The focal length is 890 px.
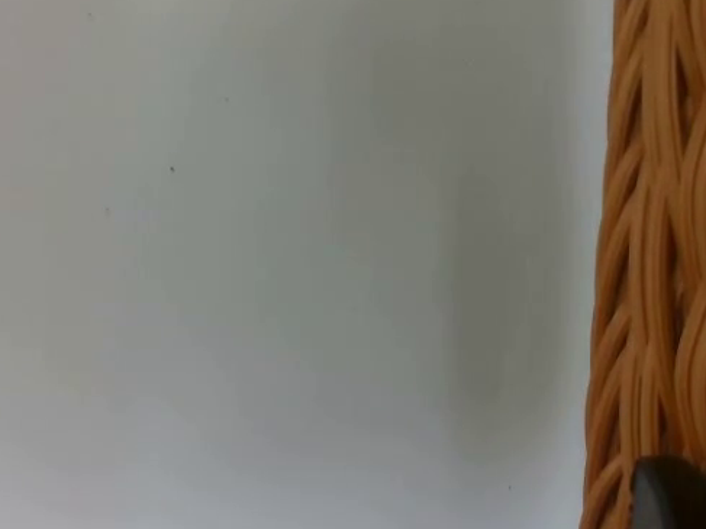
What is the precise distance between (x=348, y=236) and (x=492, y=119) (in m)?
0.070

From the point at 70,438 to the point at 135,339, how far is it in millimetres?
31

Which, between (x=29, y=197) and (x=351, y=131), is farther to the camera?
(x=351, y=131)

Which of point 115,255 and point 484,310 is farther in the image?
point 484,310

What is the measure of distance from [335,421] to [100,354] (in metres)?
0.077

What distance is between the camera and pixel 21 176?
23.5 centimetres

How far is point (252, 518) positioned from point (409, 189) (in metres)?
0.115

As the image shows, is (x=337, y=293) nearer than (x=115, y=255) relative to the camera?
No

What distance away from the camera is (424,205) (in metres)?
0.296

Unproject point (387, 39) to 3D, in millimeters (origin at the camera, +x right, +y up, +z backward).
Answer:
(11, 72, -287)

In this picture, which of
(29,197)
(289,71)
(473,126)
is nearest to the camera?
(29,197)

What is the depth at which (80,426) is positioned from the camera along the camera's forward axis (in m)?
0.245

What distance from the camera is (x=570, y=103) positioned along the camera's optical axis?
32.6 centimetres

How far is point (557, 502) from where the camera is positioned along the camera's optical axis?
33.0cm

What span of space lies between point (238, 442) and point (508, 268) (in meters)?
0.114

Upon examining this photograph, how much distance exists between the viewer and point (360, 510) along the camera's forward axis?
0.287m

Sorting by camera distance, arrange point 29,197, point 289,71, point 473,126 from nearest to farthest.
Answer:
point 29,197 → point 289,71 → point 473,126

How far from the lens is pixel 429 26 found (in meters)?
0.294

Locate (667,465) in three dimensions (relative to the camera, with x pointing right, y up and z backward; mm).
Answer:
(40, -26, -113)

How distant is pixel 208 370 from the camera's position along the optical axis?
261 millimetres

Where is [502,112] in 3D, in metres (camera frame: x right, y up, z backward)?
(0.052, 0.053, -0.310)

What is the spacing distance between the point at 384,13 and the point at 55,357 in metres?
0.145

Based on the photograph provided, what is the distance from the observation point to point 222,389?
263 mm
